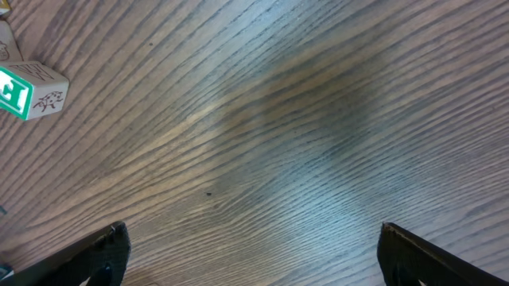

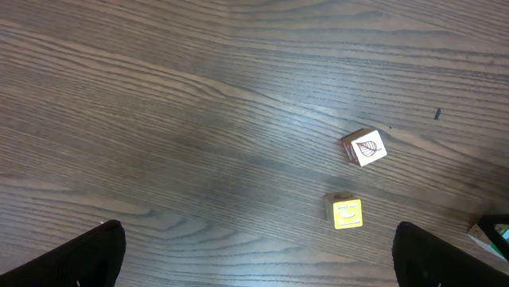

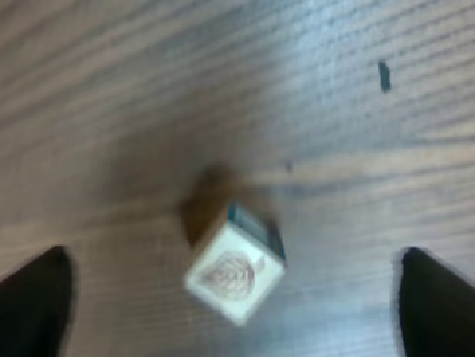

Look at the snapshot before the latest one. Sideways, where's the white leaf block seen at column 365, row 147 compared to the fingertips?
Right: 11.4 cm
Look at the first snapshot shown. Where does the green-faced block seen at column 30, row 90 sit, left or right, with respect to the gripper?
Left
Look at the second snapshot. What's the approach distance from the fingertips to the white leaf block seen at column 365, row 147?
16.8 cm
